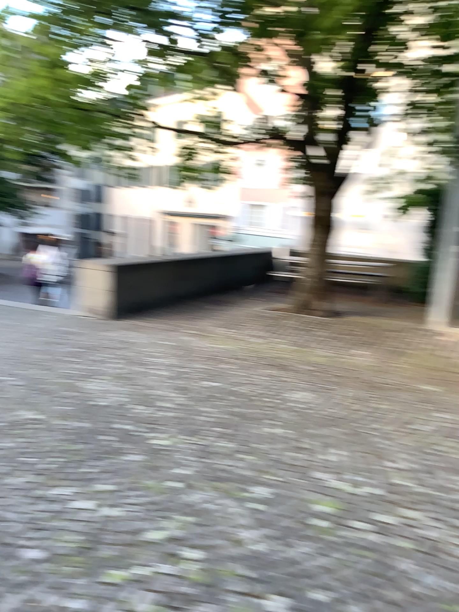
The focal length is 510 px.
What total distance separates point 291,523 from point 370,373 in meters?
2.89

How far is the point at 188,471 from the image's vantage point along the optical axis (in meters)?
2.77

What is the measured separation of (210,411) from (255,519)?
1520 mm

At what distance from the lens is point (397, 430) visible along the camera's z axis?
3436 mm

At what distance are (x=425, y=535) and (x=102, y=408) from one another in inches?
94.5

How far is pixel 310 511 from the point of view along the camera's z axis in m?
2.36

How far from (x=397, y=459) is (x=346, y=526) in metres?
0.86

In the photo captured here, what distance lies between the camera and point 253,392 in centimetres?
426

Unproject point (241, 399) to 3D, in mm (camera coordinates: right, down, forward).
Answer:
(103, 802, 4066)

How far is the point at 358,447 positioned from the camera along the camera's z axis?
3.13 meters

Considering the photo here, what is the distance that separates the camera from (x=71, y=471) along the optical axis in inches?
108

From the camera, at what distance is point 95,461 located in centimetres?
287

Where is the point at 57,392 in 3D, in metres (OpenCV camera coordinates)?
(-1.40, 0.76, 4.15)

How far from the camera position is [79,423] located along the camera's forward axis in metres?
3.46

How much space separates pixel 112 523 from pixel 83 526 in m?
0.12

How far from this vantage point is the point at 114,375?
470cm

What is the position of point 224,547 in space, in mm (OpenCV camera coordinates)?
(-16, 1014, 2070)
